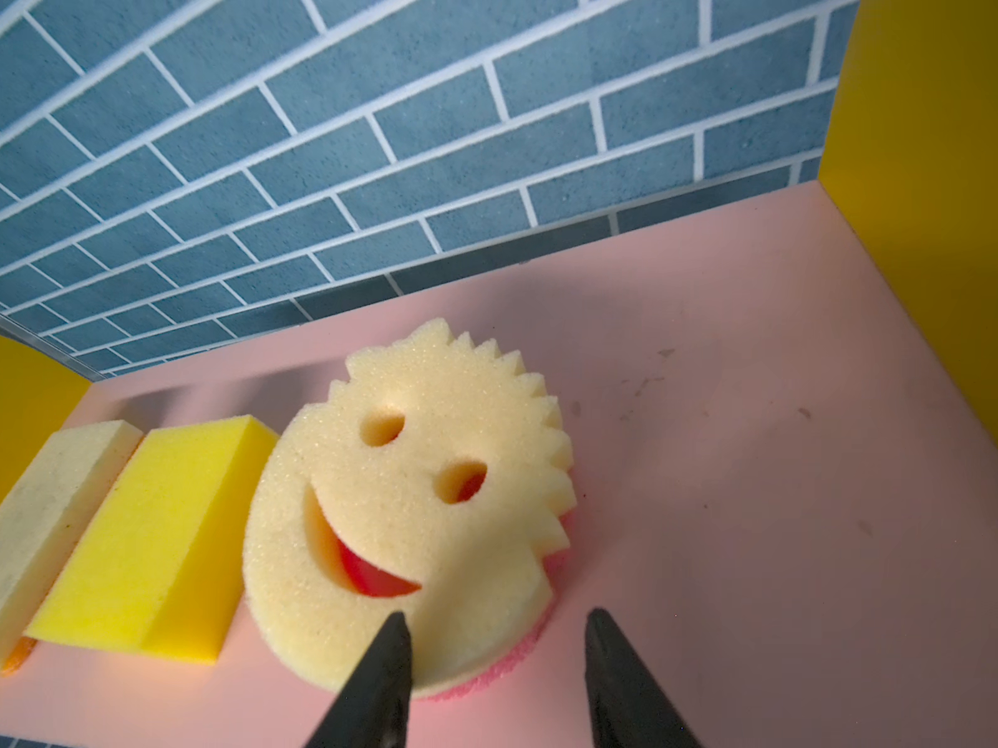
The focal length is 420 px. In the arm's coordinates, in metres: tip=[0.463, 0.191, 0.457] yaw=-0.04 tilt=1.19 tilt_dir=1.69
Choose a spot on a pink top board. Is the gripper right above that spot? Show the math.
Pink top board: at (821, 559)
Going straight down, the gripper lands at: (488, 632)
Offset right in the image ≈ 0.079 m
Offset up in the image ≈ 0.017 m
Image right, in the arm's axes = (cos(yaw), sin(yaw)) = (cos(-0.04), sin(-0.04)) = (0.999, -0.040)
Image up, in the arm's axes = (-sin(yaw), cos(yaw)) = (0.040, 0.999)
Move = offset right × image right + offset up × image up = 0.079 × (0.999, -0.040) + 0.017 × (0.040, 0.999) = (0.080, 0.014) m
New position = tip + move = (0.463, 0.191) + (0.080, 0.014) = (0.543, 0.205) m
Length of the move = √(0.080² + 0.014²) = 0.081 m
Lined up (within 0.02 m)? 0.081 ≥ 0.02, so no
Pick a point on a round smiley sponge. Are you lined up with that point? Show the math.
Round smiley sponge: at (413, 497)
Going straight down, the gripper lands at: (488, 632)
Offset right in the image ≈ -0.016 m
Offset up in the image ≈ 0.028 m
Image right, in the arm's axes = (cos(yaw), sin(yaw)) = (cos(-0.04), sin(-0.04)) = (0.999, -0.040)
Image up, in the arm's axes = (-sin(yaw), cos(yaw)) = (0.040, 0.999)
Move = offset right × image right + offset up × image up = -0.016 × (0.999, -0.040) + 0.028 × (0.040, 0.999) = (-0.015, 0.029) m
New position = tip + move = (0.463, 0.191) + (-0.015, 0.029) = (0.448, 0.220) m
Length of the move = √((-0.015)² + 0.029²) = 0.033 m
Lined up (within 0.02 m)? 0.033 ≥ 0.02, so no
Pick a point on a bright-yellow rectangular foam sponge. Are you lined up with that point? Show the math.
Bright-yellow rectangular foam sponge: at (147, 588)
Going straight down, the gripper lands at: (488, 632)
Offset right in the image ≈ -0.135 m
Offset up in the image ≈ 0.025 m
Image right, in the arm's axes = (cos(yaw), sin(yaw)) = (cos(-0.04), sin(-0.04)) = (0.999, -0.040)
Image up, in the arm's axes = (-sin(yaw), cos(yaw)) = (0.040, 0.999)
Move = offset right × image right + offset up × image up = -0.135 × (0.999, -0.040) + 0.025 × (0.040, 0.999) = (-0.134, 0.030) m
New position = tip + move = (0.463, 0.191) + (-0.134, 0.030) = (0.329, 0.221) m
Length of the move = √((-0.134)² + 0.030²) = 0.137 m
Lined up (within 0.02 m)? 0.137 ≥ 0.02, so no
